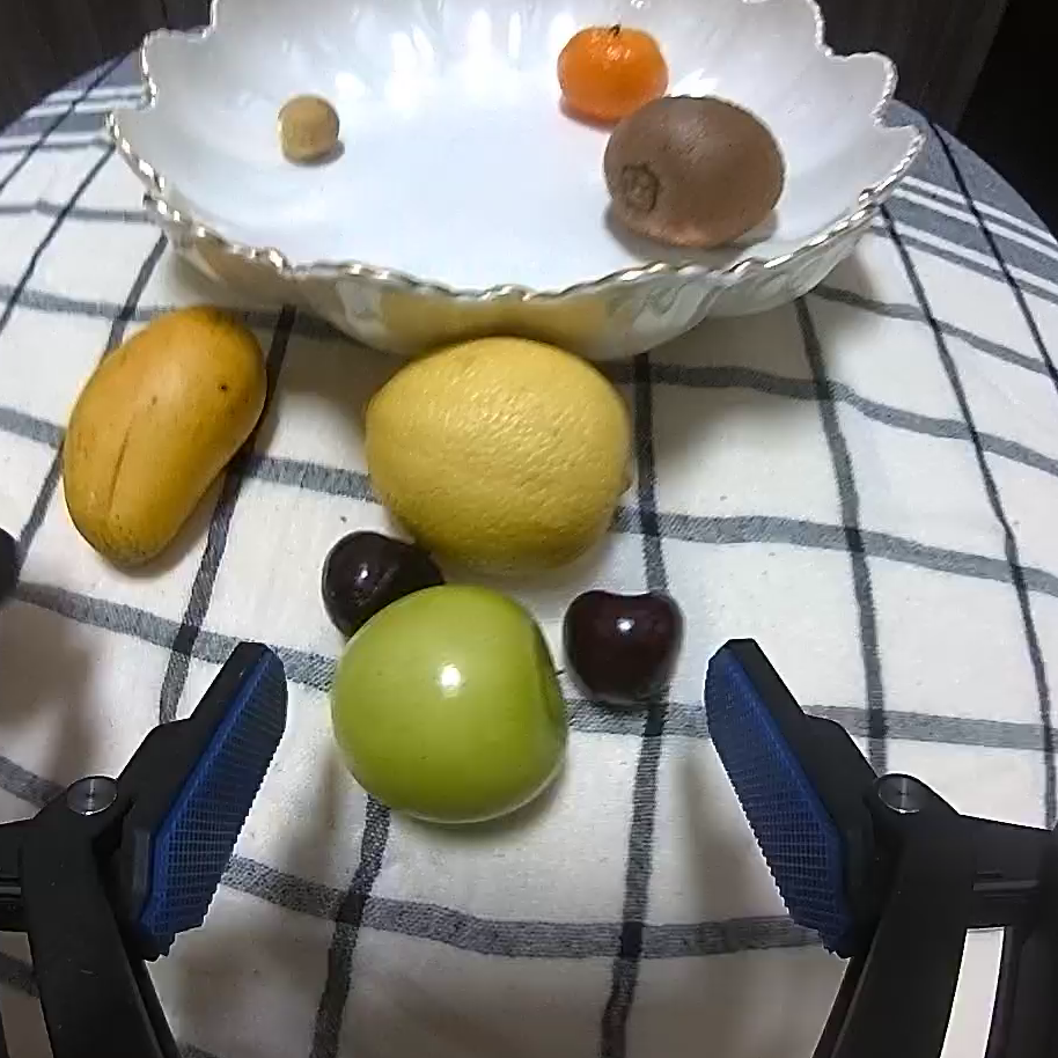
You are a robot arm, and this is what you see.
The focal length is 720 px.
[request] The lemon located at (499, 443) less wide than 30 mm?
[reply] No.
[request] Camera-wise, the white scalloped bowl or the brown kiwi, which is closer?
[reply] brown kiwi
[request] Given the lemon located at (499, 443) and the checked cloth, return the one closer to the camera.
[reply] lemon
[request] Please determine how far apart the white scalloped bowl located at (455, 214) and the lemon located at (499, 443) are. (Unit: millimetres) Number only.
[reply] 134
